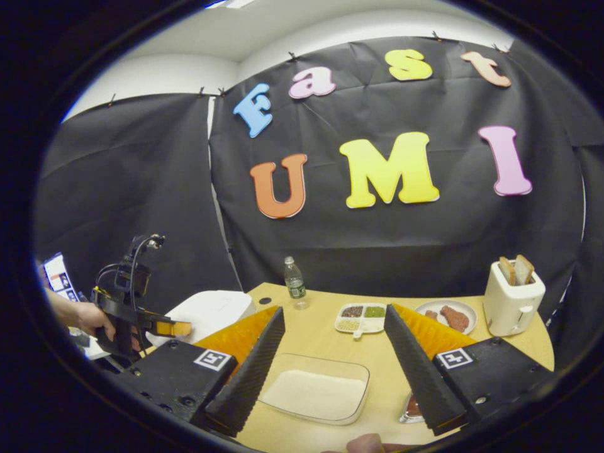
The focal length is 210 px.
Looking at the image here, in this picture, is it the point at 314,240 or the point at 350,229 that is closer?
the point at 350,229

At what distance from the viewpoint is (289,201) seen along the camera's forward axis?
919 millimetres

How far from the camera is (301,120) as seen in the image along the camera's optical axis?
83.5cm

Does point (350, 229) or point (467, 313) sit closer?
point (467, 313)

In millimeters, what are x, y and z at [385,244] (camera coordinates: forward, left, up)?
(731, -319, -78)

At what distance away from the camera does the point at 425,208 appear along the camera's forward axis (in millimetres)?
637

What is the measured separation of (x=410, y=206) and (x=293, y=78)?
94.8 centimetres

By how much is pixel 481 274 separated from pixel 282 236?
0.898m

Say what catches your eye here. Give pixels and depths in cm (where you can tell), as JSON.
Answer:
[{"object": "rice container", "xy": [316, 389]}, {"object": "bottle", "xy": [293, 281], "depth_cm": 68.1}, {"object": "tabletop", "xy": [318, 327], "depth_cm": 57.2}, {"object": "white rice cooker", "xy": [207, 311], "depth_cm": 45.2}, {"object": "divided dish", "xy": [360, 318], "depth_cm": 55.9}, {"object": "toaster", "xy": [513, 301]}]

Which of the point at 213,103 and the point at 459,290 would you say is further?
the point at 213,103

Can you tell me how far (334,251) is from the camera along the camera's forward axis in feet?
2.768

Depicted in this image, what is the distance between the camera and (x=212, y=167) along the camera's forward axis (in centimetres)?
99.4

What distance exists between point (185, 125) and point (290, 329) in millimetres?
1306

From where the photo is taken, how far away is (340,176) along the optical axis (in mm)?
798

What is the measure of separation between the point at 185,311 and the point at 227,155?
0.863 m

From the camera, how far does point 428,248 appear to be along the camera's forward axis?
64.0 cm

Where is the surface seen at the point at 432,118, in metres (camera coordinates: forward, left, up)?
(0.566, -0.489, 0.495)

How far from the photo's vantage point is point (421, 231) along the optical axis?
653 mm
